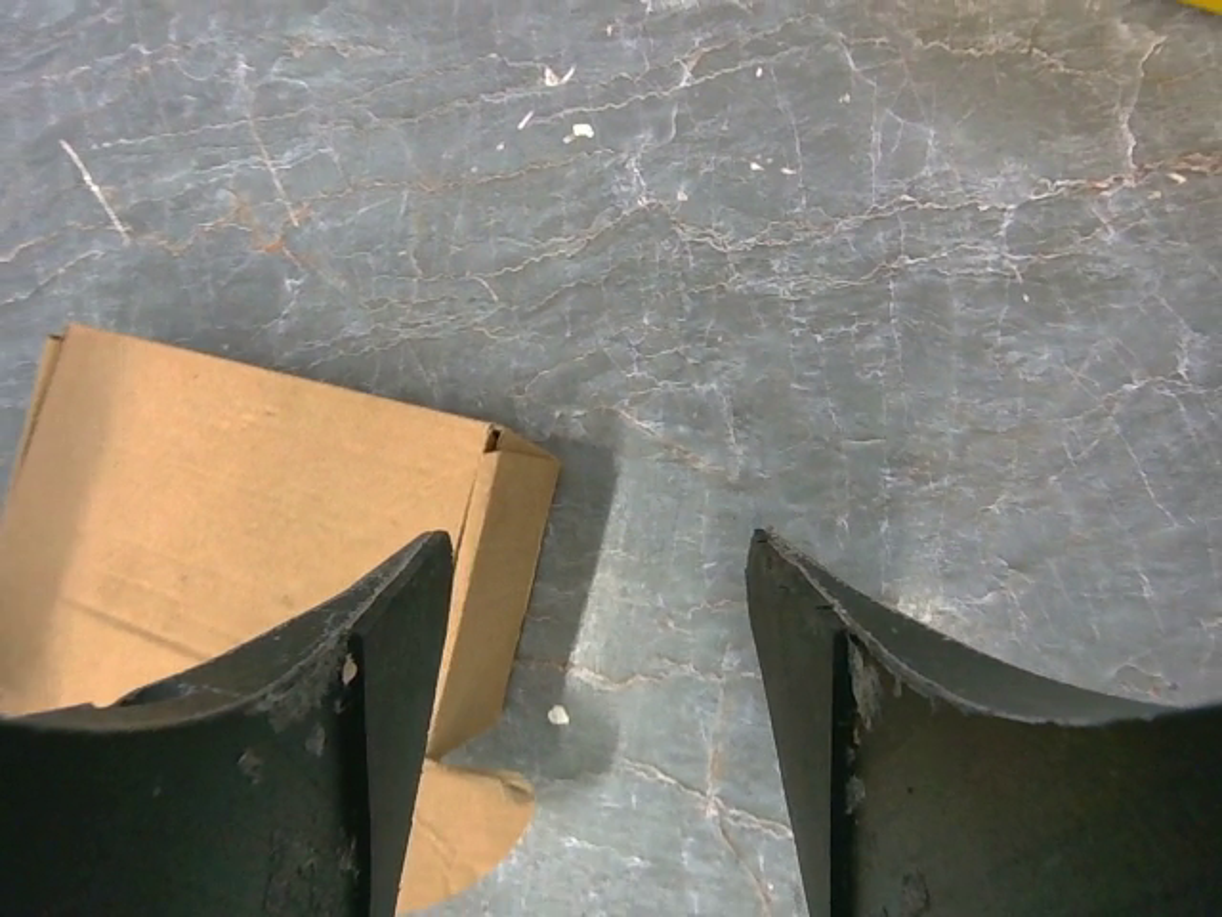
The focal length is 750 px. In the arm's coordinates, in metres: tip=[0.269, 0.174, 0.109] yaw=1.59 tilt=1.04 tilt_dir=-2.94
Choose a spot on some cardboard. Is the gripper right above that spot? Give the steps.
Cardboard: pixel (197, 497)
Spot straight below the gripper: (689, 553)
Offset right in the picture ≈ -0.143 m
Offset up in the picture ≈ 0.019 m
Picture right, in the arm's axes = (cos(yaw), sin(yaw)) = (cos(1.59), sin(1.59)) = (-0.019, 1.000)
Picture up, in the arm's axes = (-sin(yaw), cos(yaw)) = (-1.000, -0.019)
Move = offset right × picture right + offset up × picture up = -0.143 × (-0.019, 1.000) + 0.019 × (-1.000, -0.019) = (-0.016, -0.143) m
Goal = tip + move = (0.269, 0.174) + (-0.016, -0.143) = (0.253, 0.031) m
Length of the move = √((-0.016)² + (-0.143)²) = 0.144 m
Lined up (within 0.02 m)? 0.144 ≥ 0.02, so no
